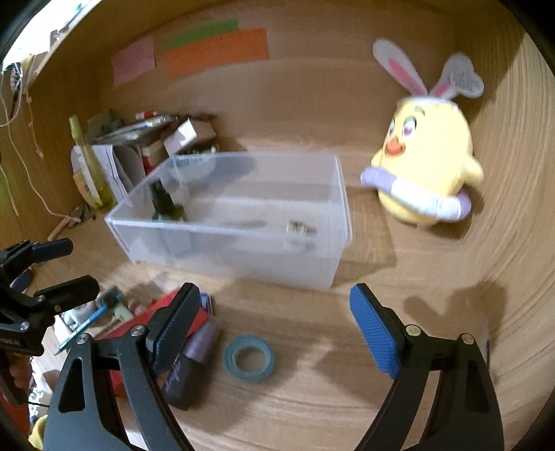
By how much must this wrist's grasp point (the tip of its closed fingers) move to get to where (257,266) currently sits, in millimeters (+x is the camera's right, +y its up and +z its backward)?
(-16, 3, -68)

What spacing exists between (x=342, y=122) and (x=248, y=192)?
198 millimetres

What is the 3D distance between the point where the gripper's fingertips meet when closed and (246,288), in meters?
0.09

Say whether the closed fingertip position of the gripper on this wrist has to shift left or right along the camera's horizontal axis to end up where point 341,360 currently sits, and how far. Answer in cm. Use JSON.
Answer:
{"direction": "right", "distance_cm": 5.6}

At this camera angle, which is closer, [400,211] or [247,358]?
[247,358]

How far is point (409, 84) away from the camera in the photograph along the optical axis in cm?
21.0

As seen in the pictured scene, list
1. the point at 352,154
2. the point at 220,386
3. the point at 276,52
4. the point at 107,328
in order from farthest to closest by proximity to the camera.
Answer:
the point at 352,154 → the point at 276,52 → the point at 107,328 → the point at 220,386

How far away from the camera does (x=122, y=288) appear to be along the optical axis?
0.21 meters

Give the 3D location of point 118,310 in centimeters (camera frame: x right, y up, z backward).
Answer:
(-16.6, -8.6, -17.3)

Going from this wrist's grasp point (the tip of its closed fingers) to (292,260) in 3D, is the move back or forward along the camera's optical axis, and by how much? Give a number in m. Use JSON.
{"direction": "forward", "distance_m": 0.051}

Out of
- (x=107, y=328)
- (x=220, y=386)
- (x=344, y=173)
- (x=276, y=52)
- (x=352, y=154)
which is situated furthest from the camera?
(x=344, y=173)

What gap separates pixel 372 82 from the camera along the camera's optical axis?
0.837 ft

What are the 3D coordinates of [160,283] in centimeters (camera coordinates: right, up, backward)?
(-13.2, -6.3, -22.1)

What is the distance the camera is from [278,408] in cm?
12.3

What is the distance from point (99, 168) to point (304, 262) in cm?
42.1

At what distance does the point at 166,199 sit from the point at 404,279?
274 mm

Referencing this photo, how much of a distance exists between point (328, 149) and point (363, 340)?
31.3 cm

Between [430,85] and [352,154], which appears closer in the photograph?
[430,85]

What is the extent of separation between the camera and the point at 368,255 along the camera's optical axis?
23.2 cm

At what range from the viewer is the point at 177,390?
0.11 meters

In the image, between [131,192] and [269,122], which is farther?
[269,122]

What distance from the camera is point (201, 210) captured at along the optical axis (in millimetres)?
320

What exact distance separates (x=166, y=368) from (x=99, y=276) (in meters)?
0.27

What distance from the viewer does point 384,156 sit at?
24.6 cm

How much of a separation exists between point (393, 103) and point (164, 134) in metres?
0.39

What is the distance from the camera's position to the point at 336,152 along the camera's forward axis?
35.6cm

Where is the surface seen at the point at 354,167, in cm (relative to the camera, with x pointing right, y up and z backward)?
(14.9, 11.6, -36.5)
